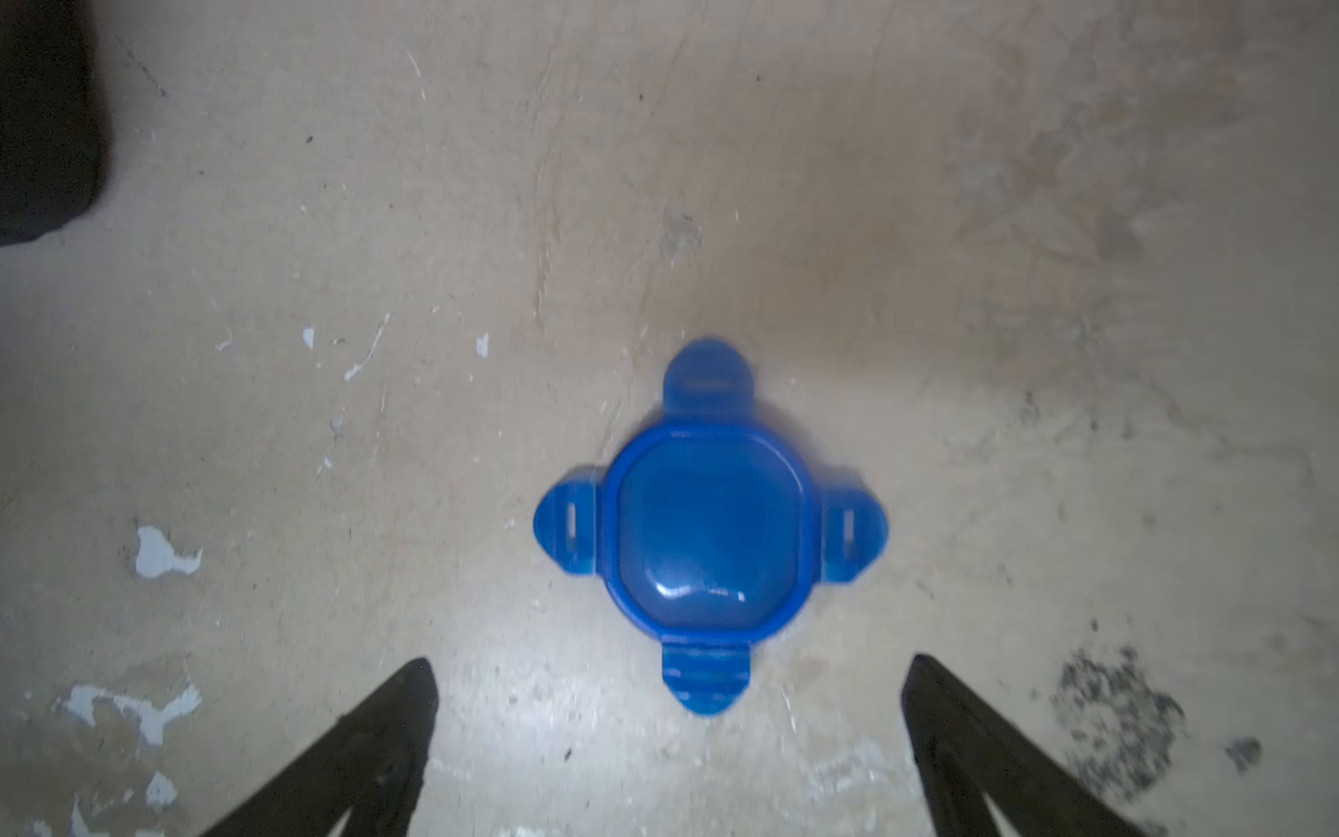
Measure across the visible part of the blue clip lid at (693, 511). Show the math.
Physical size ≈ 8.5 cm
Edge pixels: (629, 442), (792, 616)
Apparent size = √((792 − 629)² + (616 − 442)²) = 238 px
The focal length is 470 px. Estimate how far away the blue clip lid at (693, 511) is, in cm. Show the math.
Distance = focal length × physical size ÷ apparent size = 470 × 8.5 ÷ 238 = 16.8 cm
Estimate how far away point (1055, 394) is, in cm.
17.1
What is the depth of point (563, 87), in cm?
17.5
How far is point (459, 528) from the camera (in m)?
0.187
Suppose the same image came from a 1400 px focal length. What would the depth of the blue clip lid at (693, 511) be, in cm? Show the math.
Distance = focal length × physical size ÷ apparent size = 1400 × 8.5 ÷ 238 = 50.0 cm
